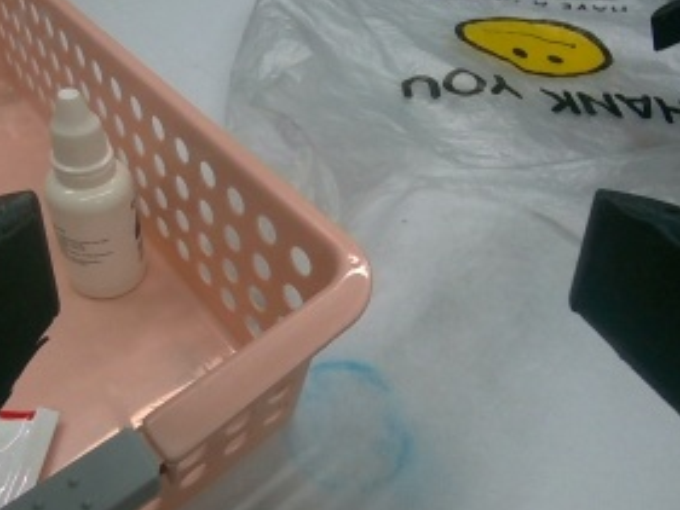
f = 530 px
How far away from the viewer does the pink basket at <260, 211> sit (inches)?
5.9 inches

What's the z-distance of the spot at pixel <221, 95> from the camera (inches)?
12.4 inches

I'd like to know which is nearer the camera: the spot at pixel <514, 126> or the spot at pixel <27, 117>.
the spot at pixel <27, 117>

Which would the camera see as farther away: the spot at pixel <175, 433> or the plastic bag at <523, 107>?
the plastic bag at <523, 107>

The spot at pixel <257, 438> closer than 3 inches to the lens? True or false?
false

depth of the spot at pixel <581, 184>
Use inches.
12.0 inches

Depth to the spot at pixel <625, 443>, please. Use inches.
8.0 inches

